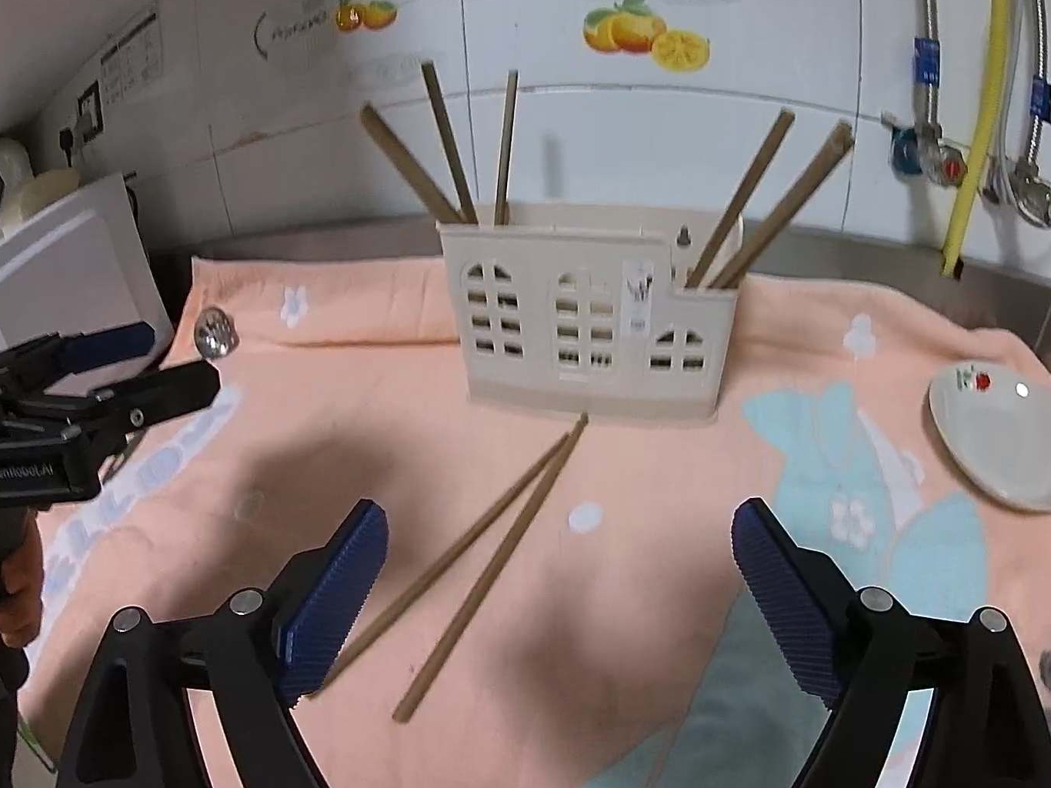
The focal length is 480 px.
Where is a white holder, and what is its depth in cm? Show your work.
Location: (577, 313)
Opposite edges: (452, 304), (732, 318)
Apparent span = sqrt((732 - 452)^2 + (318 - 304)^2) = 280 px
True span: about 18.6 cm
Distance from the camera = focal length * true span / apparent span = 480 * 18.6 / 280 = 31.9 cm
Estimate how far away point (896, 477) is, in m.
0.273
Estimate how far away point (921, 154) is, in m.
0.260
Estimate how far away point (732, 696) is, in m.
0.176
